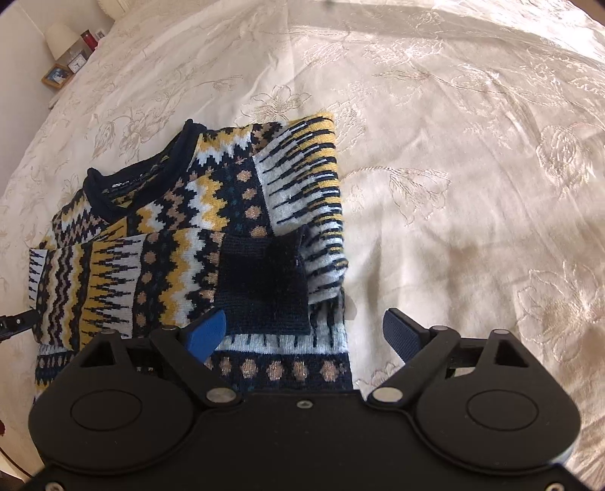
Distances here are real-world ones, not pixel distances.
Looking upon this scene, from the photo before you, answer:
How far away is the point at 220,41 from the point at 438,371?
0.484m

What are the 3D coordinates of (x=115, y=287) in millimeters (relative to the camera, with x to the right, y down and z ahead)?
(-165, 34, 202)

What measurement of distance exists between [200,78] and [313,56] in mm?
151

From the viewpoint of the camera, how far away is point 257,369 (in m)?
0.157

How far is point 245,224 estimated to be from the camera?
0.198 m

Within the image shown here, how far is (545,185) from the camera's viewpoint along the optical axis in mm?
135

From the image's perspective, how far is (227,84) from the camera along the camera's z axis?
0.914 feet

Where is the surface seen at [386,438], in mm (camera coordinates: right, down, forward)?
(15, 36, 43)

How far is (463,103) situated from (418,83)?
0.045 metres

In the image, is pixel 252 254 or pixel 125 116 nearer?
pixel 252 254

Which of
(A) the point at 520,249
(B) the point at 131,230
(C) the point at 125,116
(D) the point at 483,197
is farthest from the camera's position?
(C) the point at 125,116

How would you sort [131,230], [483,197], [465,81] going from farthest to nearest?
1. [131,230]
2. [465,81]
3. [483,197]

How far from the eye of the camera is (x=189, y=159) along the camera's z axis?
0.781ft

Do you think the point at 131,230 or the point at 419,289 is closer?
the point at 419,289

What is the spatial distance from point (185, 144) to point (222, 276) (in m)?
0.144

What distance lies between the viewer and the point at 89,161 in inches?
11.68

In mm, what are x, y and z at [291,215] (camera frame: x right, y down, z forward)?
(-10, -21, 185)

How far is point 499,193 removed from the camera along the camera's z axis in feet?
0.499

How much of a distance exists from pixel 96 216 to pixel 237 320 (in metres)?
0.232

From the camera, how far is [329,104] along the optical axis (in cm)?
22.3

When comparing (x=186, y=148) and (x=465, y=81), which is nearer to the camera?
(x=465, y=81)

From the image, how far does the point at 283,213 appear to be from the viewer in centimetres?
18.8

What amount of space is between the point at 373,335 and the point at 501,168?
142 millimetres
